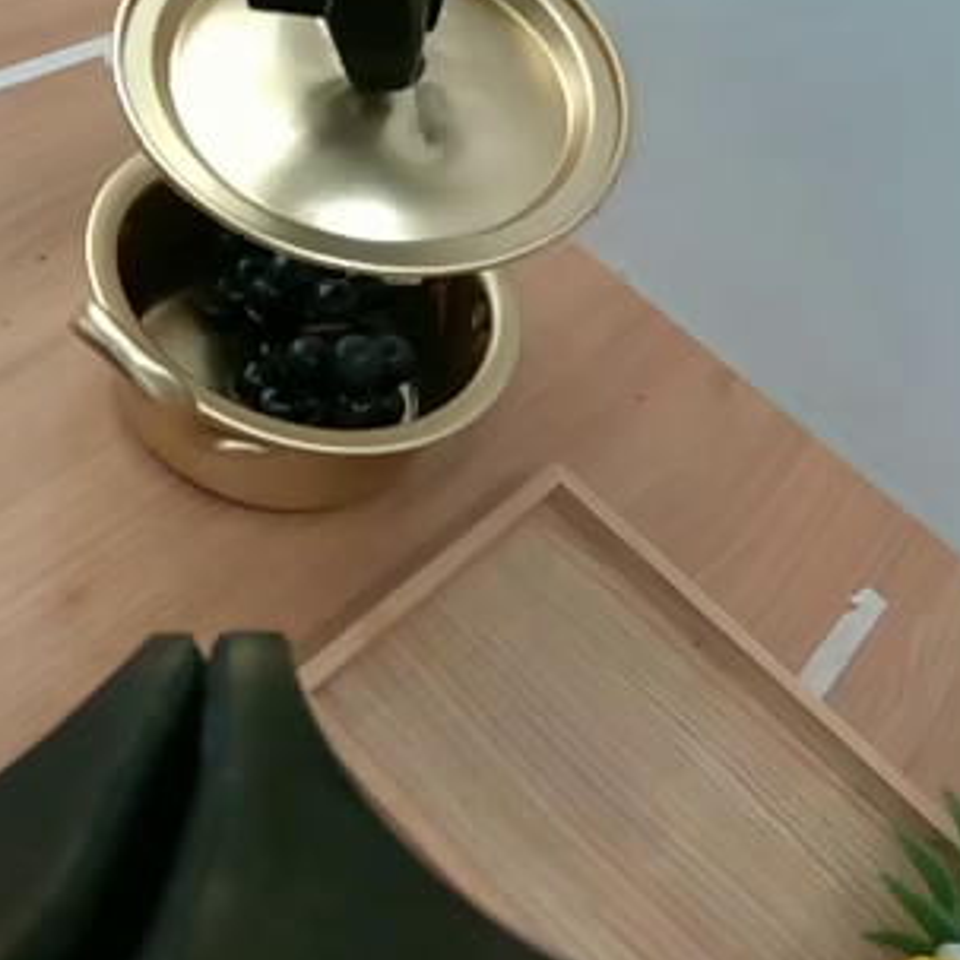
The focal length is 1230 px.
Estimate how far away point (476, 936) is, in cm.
6.1
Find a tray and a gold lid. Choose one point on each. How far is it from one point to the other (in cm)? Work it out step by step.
Tray: at (575, 733), depth ≈ 43.2 cm
Gold lid: at (454, 175), depth ≈ 39.9 cm
Gap across the image ≈ 19.7 cm
Depth gap = 43.2 - 39.9 = 3.3 cm
Distance = sqrt(gap across the image^2 + depth gap^2) = sqrt(19.7^2 + 3.3^2) = 20.0 cm
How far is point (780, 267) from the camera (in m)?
0.559
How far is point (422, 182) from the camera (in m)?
0.395
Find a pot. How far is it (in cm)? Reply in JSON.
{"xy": [150, 242], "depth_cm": 49.2}
